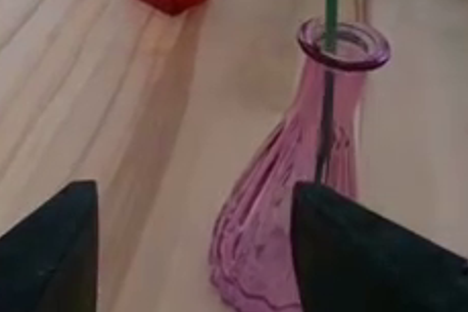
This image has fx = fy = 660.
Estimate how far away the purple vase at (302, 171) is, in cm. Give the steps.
Physical size ≈ 4.5 cm
Edges: (257, 153), (354, 192)
Size in pixels = √((354 - 257)² + (192 - 153)²) = 105 px
Distance = focal length × physical size / size in pixels = 660 × 4.5 / 105 = 28.3 cm
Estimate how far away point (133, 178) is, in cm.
39.0
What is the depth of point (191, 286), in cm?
33.2
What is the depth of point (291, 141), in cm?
28.2
